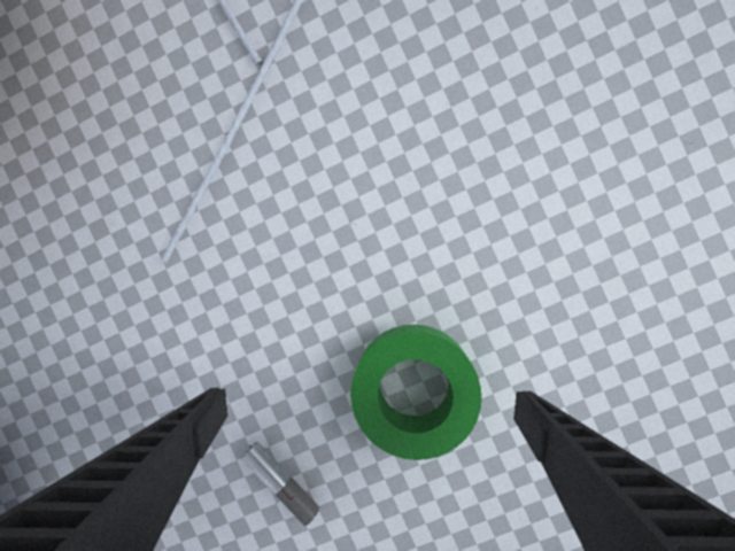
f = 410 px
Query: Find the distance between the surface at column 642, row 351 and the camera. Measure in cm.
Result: Somewhere near 18.3 centimeters.
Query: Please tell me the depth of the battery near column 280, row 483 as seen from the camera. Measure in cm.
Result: Maybe 19.0 centimeters.
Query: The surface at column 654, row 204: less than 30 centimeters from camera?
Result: Yes.
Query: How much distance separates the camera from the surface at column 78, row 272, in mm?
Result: Approximately 203 millimeters.
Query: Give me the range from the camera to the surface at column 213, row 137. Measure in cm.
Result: Looks like 19.4 centimeters.
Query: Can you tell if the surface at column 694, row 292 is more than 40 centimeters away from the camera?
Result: No.
